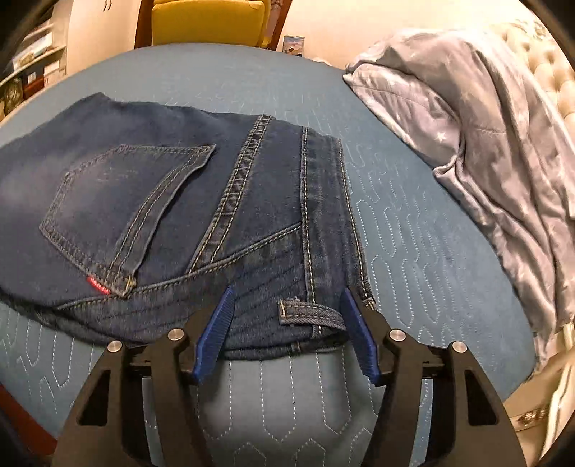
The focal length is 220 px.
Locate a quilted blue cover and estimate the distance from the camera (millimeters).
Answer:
(413, 234), 214 millimeters

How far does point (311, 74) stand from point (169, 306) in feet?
2.872

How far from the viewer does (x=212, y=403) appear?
0.085m

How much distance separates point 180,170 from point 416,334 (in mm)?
215

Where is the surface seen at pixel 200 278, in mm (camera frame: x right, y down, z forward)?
(-47, 22, 111)

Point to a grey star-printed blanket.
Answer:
(484, 136)

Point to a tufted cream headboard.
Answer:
(550, 72)

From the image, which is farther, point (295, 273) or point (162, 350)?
point (295, 273)

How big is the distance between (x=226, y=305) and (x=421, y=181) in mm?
349

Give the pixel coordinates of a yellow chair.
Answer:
[208,21]

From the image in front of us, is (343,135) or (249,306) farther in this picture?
(343,135)

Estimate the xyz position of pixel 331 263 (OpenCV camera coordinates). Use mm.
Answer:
(26, 16, 134)

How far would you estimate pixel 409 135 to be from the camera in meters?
0.406

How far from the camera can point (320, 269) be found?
0.132 meters

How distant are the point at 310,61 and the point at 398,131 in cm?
98.2

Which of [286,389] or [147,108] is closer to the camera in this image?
[286,389]

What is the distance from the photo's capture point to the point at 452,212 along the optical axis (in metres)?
0.289

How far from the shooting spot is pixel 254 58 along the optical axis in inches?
26.75

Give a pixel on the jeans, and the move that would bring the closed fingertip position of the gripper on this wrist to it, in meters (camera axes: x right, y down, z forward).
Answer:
[151, 200], offset (-0.090, -0.060, -0.008)

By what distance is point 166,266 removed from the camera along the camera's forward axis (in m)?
0.107

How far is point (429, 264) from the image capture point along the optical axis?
19.4cm

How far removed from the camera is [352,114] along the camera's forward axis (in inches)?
16.71
